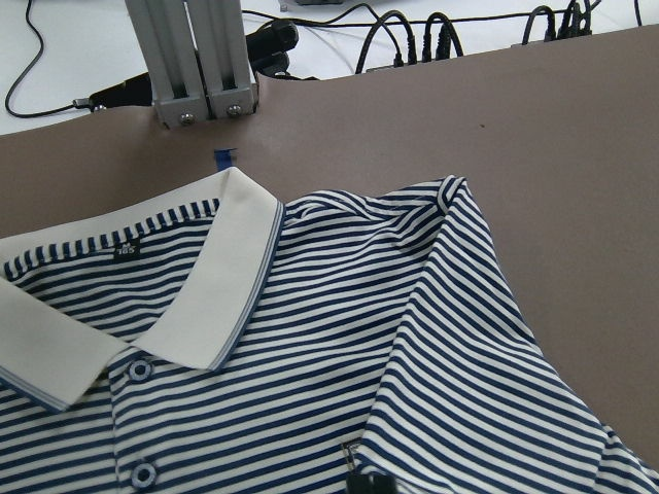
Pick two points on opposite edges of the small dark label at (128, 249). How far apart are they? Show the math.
Real size ≈ 1.4 cm
Opposite edges: (114, 251), (139, 248)
Size in pixels = √((139 - 114)² + (251 - 248)²) = 25 px
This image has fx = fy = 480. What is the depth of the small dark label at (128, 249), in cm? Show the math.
Distance from the camera = focal length × real size / size in pixels = 480 × 1.4 / 25 = 26.9 cm
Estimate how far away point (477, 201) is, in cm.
30.9
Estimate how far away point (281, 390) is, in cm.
23.5
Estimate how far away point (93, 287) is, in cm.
26.3
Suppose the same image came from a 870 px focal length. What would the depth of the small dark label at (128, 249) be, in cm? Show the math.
Distance from the camera = focal length × real size / size in pixels = 870 × 1.4 / 25 = 48.7 cm
